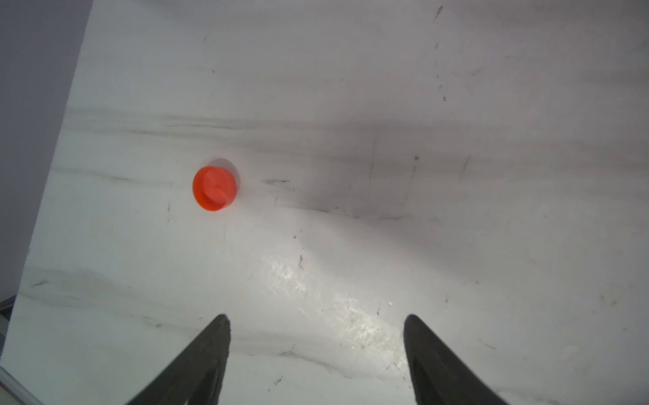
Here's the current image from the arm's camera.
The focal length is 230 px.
Question: Is the table at (456, 175) nearer to the camera than the red cap at (214, 188), or the other way round?
Answer: the table

Question: Estimate how far from the lens the spot at pixel (461, 231) is.
Answer: 123 millimetres

Question: In three-dimensional space, how far apart are the red cap at (214, 188) and the table at (456, 175)?
Answer: 140 millimetres

Question: How far is the spot at pixel (492, 159) from where the picture was taken?
Answer: 116 millimetres

Question: Checking: how far is the spot at pixel (308, 245) from my camera right now?
Answer: 141 millimetres

Question: Please tell me the depth of the spot at pixel (197, 54) as seen from the camera.
Answer: 140 millimetres

